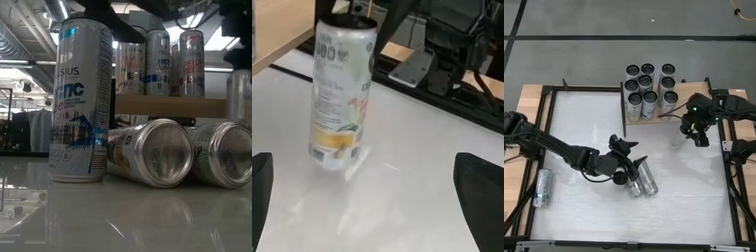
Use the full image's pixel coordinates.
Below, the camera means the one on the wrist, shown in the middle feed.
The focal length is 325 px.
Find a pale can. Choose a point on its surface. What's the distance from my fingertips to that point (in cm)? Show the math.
Where the fingertips would meet: pixel (361, 165), depth ≈ 11.0 cm
Pale can: pixel (339, 90), depth ≈ 29.9 cm
Ahead = object depth − fingertip depth = 29.9 − 11.0 = 18.9 cm
Right of the fingertips ≈ -0.3 cm
Down from the fingertips ≈ -3.6 cm
Straight-line distance = √(ahead² + right² + down²) = √(18.9² + (-0.3)² + (-3.6)²) = 19.2 cm
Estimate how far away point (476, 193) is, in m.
0.090
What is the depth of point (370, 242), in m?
0.327
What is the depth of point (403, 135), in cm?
46.8
